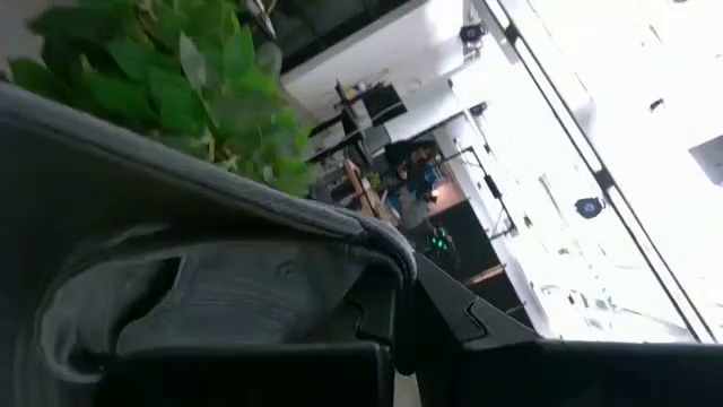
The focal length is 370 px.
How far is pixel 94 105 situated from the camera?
210 mm

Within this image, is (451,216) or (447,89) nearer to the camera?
(451,216)

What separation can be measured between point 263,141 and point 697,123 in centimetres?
344.6

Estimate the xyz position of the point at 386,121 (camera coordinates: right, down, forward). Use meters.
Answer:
(0.173, -0.821, 3.636)

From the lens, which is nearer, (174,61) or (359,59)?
(174,61)

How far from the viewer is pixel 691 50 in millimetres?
2545

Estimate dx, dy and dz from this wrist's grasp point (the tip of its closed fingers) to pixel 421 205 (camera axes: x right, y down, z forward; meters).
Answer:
(0.476, -0.016, 3.309)

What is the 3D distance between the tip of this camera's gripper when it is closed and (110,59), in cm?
21.6

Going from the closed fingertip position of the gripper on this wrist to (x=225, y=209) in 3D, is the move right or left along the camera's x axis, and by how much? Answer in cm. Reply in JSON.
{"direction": "left", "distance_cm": 4.4}

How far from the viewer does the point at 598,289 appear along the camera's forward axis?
3.512 metres

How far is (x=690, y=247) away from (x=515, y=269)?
1.407 m

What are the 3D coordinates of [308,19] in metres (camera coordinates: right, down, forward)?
(-0.846, -2.588, 5.126)

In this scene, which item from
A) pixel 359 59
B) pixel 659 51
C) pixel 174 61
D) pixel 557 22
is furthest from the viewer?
pixel 359 59

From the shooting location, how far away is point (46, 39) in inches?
8.50

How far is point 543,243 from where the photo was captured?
3.740m

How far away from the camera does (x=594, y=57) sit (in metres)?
3.280

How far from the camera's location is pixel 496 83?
4269 mm

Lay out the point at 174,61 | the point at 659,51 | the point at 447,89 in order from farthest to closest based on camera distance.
the point at 447,89, the point at 659,51, the point at 174,61

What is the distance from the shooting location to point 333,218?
8.8 centimetres

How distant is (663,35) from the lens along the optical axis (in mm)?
2693

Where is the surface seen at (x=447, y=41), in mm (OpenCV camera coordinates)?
(1075, -2240, 5026)

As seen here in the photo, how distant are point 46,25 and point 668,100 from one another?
11.953 ft

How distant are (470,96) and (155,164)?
4.657 metres

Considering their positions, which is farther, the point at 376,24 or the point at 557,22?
the point at 376,24

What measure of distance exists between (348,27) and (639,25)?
11.337ft

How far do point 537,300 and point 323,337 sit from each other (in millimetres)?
4077

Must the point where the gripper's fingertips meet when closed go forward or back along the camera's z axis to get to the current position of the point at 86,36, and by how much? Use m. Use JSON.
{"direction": "forward", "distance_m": 0.103}
